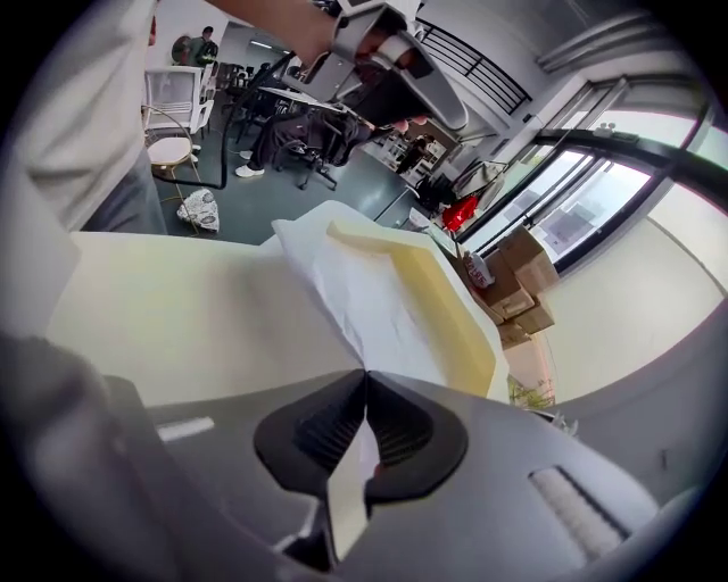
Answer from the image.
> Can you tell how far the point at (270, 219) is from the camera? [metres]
1.148 metres
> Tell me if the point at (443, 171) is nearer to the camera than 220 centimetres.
no
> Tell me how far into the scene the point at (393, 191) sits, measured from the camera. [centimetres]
279.7 centimetres
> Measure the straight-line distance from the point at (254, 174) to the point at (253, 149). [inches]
10.4 inches
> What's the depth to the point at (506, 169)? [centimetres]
218.7 centimetres
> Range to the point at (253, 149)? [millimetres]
1172 millimetres
